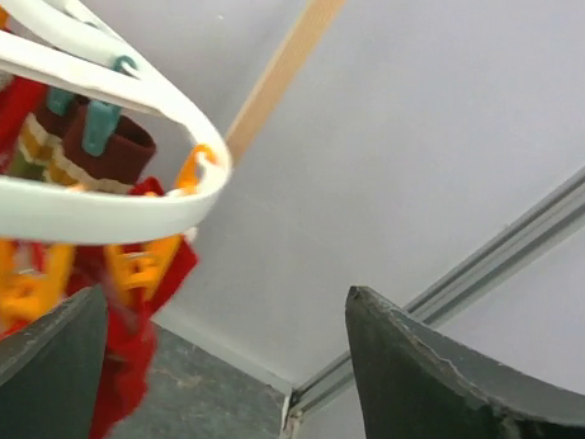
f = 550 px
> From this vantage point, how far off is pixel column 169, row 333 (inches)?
28.2 in
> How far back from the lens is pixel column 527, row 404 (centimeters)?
7.4 cm
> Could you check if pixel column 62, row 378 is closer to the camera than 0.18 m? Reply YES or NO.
YES
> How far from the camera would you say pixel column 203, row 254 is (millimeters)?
666 mm
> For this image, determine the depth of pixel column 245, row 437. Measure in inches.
26.8 in
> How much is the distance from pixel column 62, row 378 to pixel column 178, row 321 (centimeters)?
64.1 cm
